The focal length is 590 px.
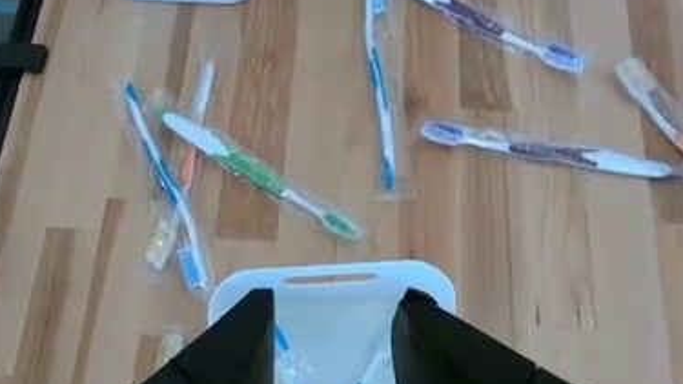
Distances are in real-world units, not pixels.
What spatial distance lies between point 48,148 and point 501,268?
357 mm

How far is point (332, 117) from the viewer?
464 mm

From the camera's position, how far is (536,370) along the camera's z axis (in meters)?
0.076

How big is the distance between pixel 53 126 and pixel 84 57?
0.068 m

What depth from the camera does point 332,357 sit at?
15.28 inches

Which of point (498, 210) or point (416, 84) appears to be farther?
point (416, 84)

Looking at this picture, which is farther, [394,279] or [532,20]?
[532,20]

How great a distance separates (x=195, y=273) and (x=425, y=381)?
13.20 inches

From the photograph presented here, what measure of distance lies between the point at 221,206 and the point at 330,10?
0.636ft

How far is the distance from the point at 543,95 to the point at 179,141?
0.924 ft

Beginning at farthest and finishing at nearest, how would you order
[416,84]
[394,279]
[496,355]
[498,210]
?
[416,84] > [498,210] > [394,279] > [496,355]

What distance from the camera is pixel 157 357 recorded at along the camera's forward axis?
1.286 feet

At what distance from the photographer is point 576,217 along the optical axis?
0.435 metres

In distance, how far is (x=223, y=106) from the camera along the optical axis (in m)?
0.467

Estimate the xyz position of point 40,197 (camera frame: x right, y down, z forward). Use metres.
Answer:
(-0.234, 0.004, 0.437)

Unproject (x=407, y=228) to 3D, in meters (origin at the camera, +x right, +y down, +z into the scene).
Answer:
(0.046, 0.026, 0.431)

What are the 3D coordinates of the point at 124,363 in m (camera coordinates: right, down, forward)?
(-0.150, 0.118, 0.391)

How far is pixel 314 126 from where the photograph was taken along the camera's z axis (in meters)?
0.461

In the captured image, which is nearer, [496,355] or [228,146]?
[496,355]

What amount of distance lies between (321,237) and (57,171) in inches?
8.46

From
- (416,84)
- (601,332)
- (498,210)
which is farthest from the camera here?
(416,84)

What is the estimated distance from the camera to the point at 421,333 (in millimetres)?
89

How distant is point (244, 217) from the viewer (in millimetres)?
431
